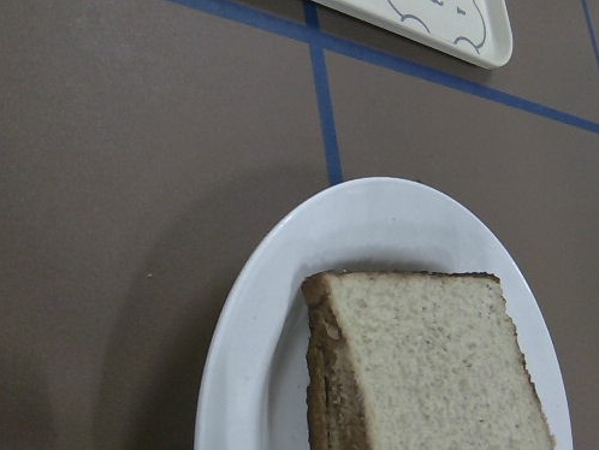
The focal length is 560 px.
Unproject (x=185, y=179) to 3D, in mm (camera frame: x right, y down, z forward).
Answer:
(-46, -18, 225)

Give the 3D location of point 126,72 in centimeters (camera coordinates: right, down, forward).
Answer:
(-6.8, -6.0, 22.1)

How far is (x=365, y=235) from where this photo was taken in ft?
0.810

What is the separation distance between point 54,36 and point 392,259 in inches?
6.62

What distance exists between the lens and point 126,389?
0.623 feet

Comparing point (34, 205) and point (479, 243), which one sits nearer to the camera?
point (34, 205)

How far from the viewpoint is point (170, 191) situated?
22.0 cm

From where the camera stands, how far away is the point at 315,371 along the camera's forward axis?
22.3 centimetres

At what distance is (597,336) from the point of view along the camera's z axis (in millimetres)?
422

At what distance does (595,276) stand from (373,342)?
1.005ft

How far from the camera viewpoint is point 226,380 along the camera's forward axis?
0.182 m

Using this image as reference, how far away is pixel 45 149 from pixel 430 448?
17.6cm

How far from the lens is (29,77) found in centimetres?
19.5

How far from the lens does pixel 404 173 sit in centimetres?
31.8

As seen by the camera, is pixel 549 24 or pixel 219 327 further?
pixel 549 24

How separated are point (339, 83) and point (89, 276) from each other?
6.75 inches

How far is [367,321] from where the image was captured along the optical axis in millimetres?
218

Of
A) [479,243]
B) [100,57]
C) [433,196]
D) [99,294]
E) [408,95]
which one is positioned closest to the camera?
[99,294]

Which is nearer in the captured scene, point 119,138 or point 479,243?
point 119,138

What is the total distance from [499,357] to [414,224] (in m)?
0.071

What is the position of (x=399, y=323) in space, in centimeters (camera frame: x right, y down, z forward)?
(4.1, 4.0, 22.7)

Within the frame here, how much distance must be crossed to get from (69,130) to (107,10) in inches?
2.21

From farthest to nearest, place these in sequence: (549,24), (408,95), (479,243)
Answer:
(549,24) > (408,95) > (479,243)
